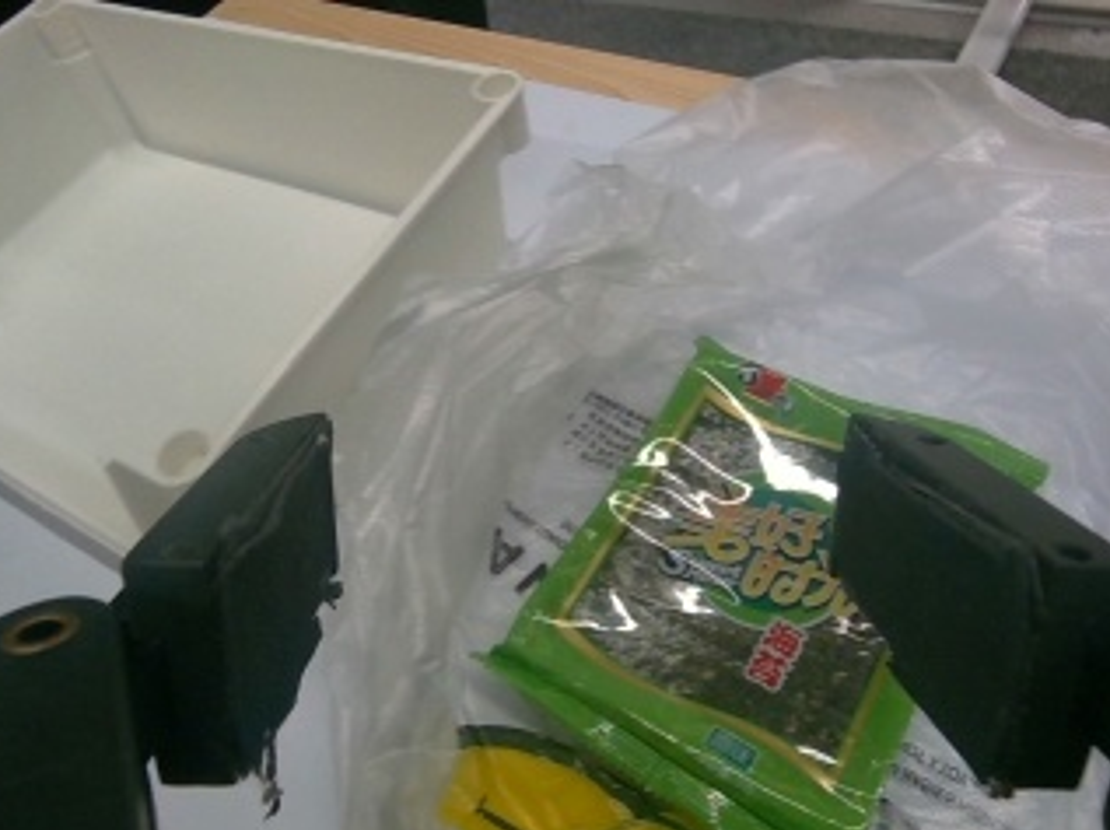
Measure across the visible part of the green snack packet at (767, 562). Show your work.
Actual size: about 13.2 cm
Edges: (654, 788), (849, 401)
Size in the image = sqrt((849 - 654)^2 + (788 - 401)^2) = 433 px
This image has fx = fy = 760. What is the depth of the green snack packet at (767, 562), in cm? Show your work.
Distance = focal length * actual size / size in the image = 760 * 13.2 / 433 = 23.2 cm
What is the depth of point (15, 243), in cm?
40.4
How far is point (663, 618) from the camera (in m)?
0.222
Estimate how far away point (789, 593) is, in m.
0.221
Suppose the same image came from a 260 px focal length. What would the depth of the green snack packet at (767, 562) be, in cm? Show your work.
Distance = focal length * actual size / size in the image = 260 * 13.2 / 433 = 7.9 cm
